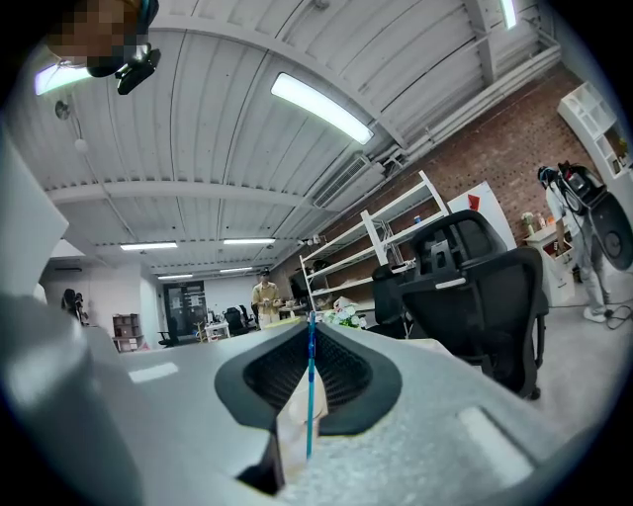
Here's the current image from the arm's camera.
[INFO] sensor-to-surface at (372,152) distance: 2.13m
[INFO] nearest to cam (the surface at (192,244)|the surface at (276,280)): The surface at (192,244)
[INFO] the surface at (405,172) depth from viewpoint: 2.15m
[INFO] the surface at (407,237) camera distance: 2.08m
[INFO] the surface at (337,223) z distance from camera: 3.40m
[INFO] the surface at (258,181) depth estimate: 2.17m
